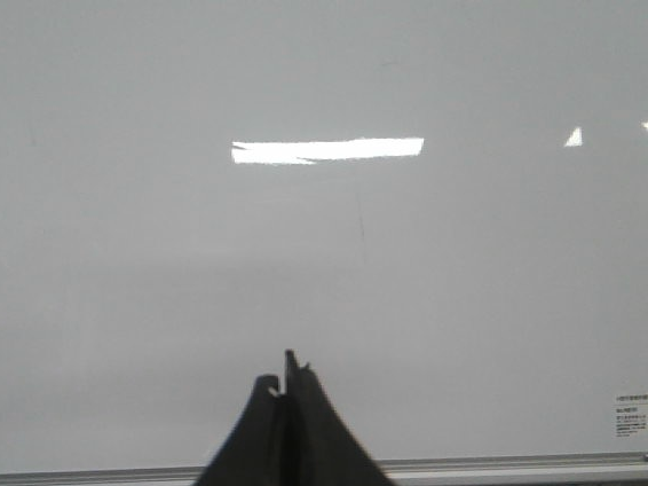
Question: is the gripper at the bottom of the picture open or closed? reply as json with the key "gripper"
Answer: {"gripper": "closed"}

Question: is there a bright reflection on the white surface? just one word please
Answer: yes

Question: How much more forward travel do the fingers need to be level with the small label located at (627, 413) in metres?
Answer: 0.209 meters.

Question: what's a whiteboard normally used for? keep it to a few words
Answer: writing and drawing with markers

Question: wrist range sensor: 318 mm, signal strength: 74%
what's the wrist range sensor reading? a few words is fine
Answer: 318 mm

